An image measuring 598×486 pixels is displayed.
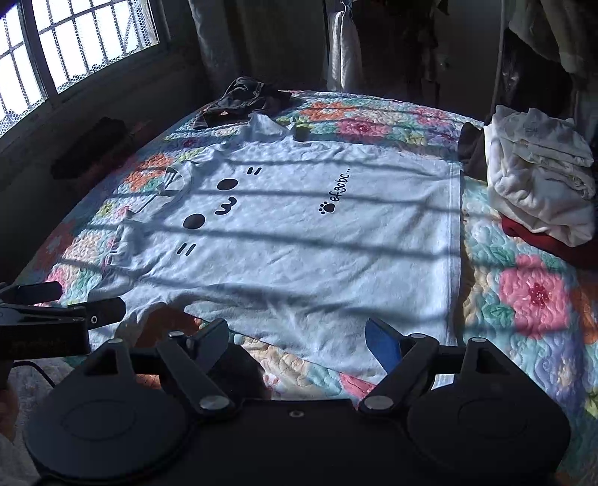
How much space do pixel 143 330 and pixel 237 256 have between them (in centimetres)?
20.0

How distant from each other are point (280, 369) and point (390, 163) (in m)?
0.486

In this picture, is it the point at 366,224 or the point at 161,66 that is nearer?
the point at 366,224

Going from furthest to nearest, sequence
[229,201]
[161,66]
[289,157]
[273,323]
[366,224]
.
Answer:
[161,66]
[289,157]
[229,201]
[366,224]
[273,323]

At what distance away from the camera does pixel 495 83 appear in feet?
2.589

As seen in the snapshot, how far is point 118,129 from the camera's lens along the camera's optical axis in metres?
0.792

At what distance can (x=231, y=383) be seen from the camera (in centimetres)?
35.4

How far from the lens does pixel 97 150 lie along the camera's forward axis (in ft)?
2.401

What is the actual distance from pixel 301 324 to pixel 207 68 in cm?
140.8

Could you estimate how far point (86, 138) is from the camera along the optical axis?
30.35 inches

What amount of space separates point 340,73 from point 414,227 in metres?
0.953

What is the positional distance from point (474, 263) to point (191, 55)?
157.0cm

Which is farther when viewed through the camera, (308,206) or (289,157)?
(289,157)

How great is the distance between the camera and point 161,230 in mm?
527

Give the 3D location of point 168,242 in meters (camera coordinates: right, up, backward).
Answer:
(-0.245, 0.034, -0.501)

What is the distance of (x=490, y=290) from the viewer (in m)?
0.365

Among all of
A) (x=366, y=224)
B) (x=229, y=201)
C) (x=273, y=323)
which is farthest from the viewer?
(x=229, y=201)

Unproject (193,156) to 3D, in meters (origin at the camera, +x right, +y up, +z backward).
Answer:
(-0.292, 0.297, -0.725)

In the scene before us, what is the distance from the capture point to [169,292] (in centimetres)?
40.1

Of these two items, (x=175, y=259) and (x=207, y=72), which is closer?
(x=175, y=259)

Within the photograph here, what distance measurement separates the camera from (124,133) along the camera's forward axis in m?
0.820

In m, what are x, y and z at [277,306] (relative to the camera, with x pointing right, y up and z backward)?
(-0.024, -0.064, -0.382)

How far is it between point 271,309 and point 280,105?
750 millimetres
